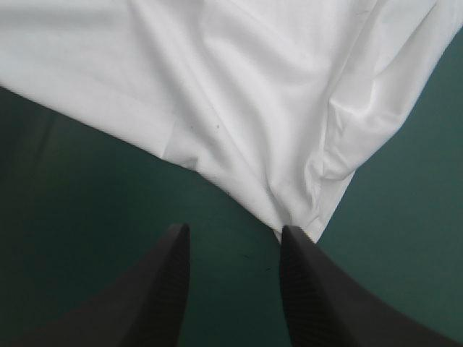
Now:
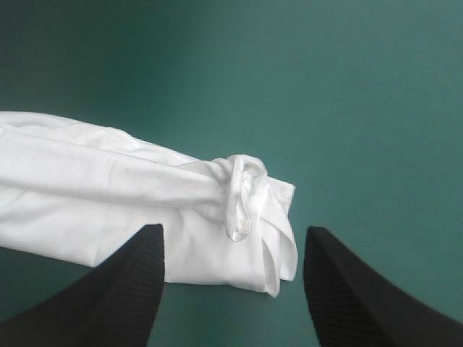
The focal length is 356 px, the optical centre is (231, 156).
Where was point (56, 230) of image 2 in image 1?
[157, 27]
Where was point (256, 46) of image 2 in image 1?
out of view
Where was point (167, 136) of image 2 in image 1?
out of view
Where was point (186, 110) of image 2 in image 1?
out of view
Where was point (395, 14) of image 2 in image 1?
out of view
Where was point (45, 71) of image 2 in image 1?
out of view
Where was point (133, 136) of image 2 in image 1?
out of view
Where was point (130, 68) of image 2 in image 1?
out of view
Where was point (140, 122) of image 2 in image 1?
out of view
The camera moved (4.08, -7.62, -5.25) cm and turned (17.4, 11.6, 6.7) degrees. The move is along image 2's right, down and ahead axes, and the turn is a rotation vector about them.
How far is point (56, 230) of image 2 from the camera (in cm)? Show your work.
Same point in image 1: (157, 27)
Lens distortion: small
With the camera's turn undone = (157, 27) rotated by (-17.4, -11.6, -6.7) degrees = (75, 150)
Disparity in y = 150 − 230 = -80 px
Pixels from centre = 150 − 156 = -6 px
Depth = (focal length × move down − pixels from centre × move ahead) / disparity = (356 × (-7.62) − (-6) × (-5.25)) / (-80) = (-2712.72 − 31.5) / (-80) = -2744.22 / (-80) = 34.3 cm
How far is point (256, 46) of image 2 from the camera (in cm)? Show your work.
Same point in image 1: out of view, so can't triangulate
Depth by eye ≈ 42.9 cm
